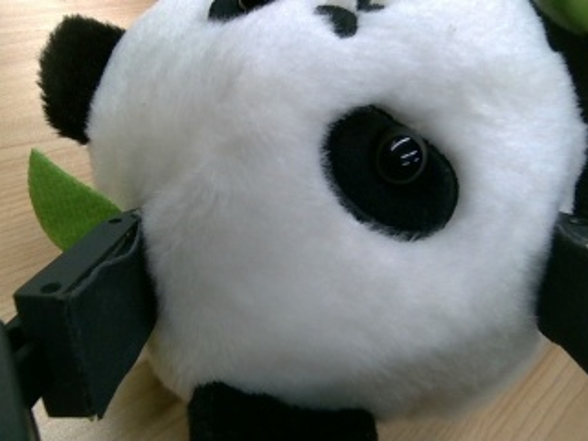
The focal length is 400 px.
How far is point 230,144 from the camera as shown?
0.071 metres

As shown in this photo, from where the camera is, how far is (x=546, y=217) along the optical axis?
2.92 inches

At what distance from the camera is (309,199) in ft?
0.230

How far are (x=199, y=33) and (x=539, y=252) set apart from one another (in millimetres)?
78

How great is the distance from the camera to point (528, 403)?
0.147 metres

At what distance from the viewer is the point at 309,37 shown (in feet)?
0.246

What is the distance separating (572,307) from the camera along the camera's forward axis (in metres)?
0.069

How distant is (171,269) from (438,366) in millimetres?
53

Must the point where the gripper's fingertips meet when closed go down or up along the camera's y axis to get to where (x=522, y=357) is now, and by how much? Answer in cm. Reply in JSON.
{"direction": "down", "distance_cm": 2.5}

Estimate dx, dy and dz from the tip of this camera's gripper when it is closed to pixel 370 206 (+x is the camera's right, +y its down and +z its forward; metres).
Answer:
(0.003, -0.005, -0.040)

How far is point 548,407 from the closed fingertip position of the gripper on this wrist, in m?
0.114

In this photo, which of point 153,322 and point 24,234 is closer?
point 153,322

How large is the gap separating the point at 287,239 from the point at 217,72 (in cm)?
3.4

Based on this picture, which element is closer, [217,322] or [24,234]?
[217,322]

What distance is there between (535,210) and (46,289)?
85mm

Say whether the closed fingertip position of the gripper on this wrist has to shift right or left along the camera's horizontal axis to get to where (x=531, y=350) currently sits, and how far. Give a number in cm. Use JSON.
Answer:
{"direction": "right", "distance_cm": 3.7}

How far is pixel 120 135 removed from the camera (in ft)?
0.293

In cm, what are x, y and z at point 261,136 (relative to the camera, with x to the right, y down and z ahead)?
(-0.6, -1.5, 7.4)

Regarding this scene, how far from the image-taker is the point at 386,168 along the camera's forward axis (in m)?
0.071

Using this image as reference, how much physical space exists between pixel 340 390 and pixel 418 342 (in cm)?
1.6

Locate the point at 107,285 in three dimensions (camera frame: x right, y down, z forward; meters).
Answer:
(-0.032, 0.011, 0.069)

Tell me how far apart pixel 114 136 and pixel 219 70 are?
3.3 cm

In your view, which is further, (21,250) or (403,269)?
(21,250)

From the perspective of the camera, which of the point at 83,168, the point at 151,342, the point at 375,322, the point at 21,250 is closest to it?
the point at 375,322

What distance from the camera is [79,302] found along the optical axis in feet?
0.204

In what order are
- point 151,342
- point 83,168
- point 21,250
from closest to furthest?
point 151,342
point 21,250
point 83,168

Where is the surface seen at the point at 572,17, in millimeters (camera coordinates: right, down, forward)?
(55, -40, 78)
